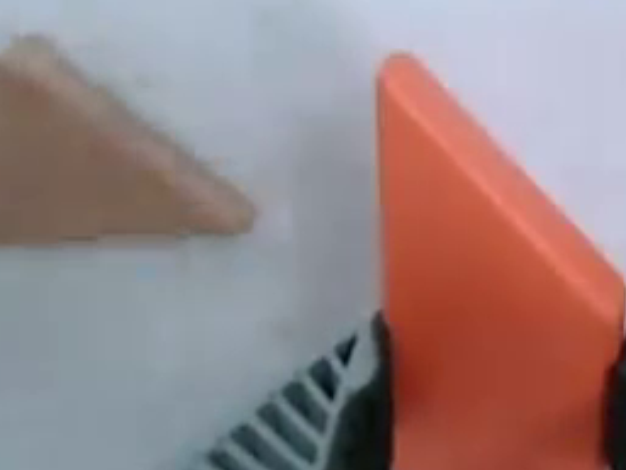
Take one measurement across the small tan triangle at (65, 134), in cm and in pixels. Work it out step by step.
True size ≈ 2.4 cm
Opposite edges: (65, 54), (65, 244)
Size in pixels = 244 - 54 = 190 px
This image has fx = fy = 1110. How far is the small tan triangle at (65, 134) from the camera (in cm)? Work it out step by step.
Distance = focal length × true size / size in pixels = 1110 × 2.4 / 190 = 14.0 cm
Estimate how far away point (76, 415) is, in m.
0.16
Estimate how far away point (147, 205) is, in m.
0.14
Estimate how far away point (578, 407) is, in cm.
13.0
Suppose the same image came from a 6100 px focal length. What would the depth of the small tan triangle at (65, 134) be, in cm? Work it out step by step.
Distance = focal length × true size / size in pixels = 6100 × 2.4 / 190 = 77.1 cm
